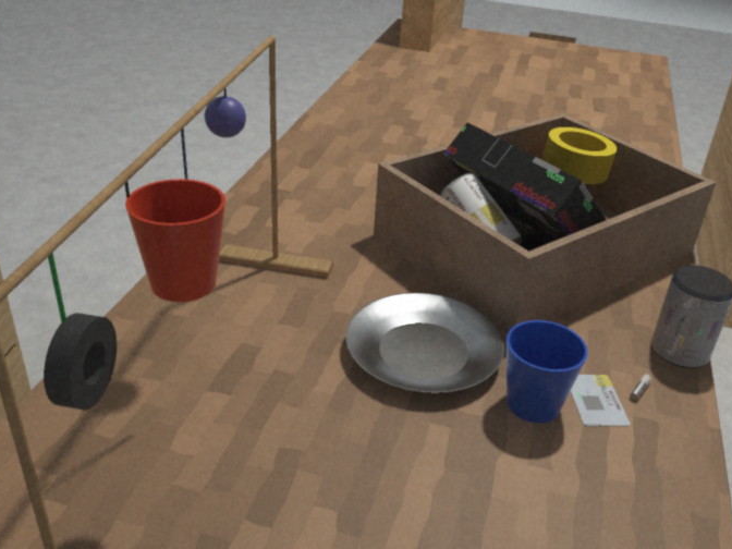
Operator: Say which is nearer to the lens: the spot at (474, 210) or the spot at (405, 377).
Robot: the spot at (405, 377)
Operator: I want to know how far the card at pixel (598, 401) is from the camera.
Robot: 883 mm
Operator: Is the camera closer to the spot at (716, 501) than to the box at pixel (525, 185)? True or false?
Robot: true
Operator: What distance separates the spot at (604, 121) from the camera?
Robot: 1617 mm
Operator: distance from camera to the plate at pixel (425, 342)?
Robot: 953 mm
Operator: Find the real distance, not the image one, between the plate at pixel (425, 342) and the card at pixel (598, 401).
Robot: 218 mm
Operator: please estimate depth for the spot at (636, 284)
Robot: 1095 mm
